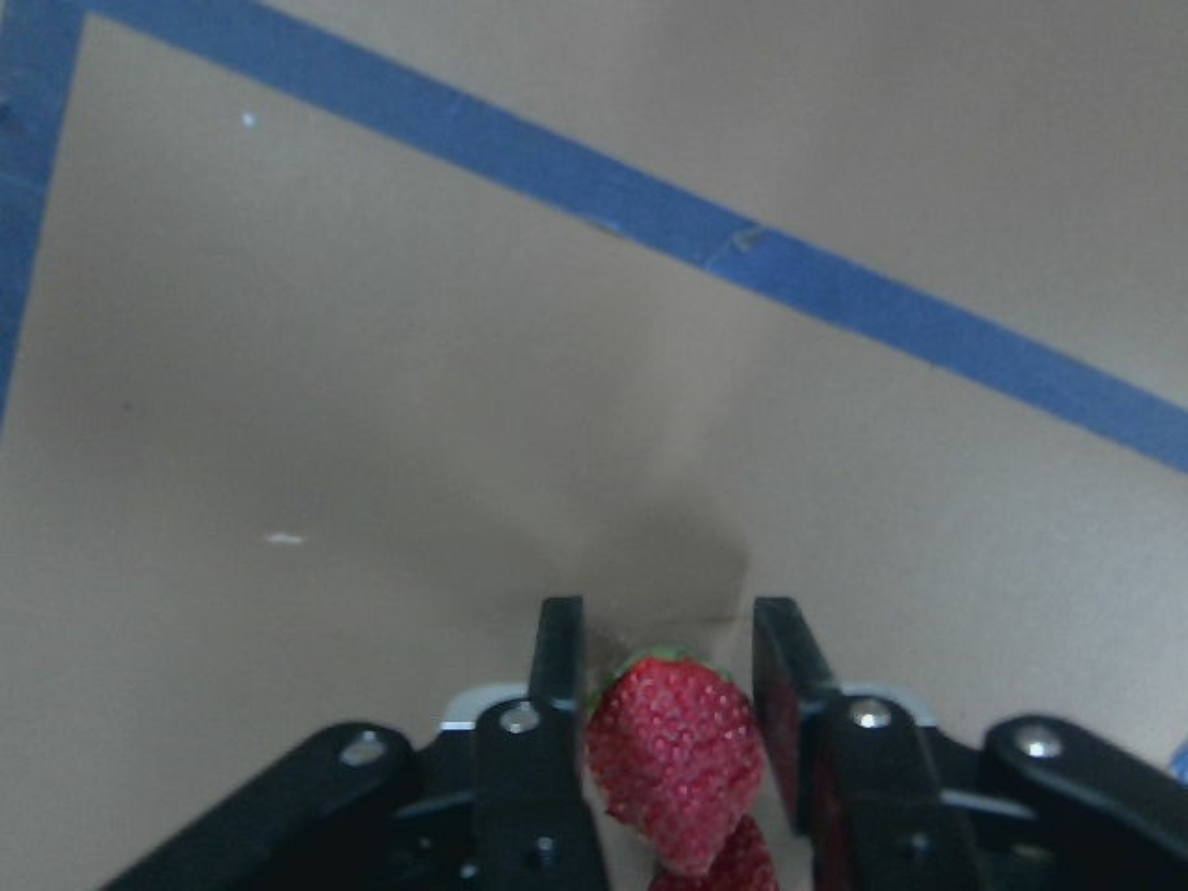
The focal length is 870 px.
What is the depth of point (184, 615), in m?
0.151
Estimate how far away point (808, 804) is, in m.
0.128
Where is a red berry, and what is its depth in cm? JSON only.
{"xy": [674, 750], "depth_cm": 13.8}
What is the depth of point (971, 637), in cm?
16.4
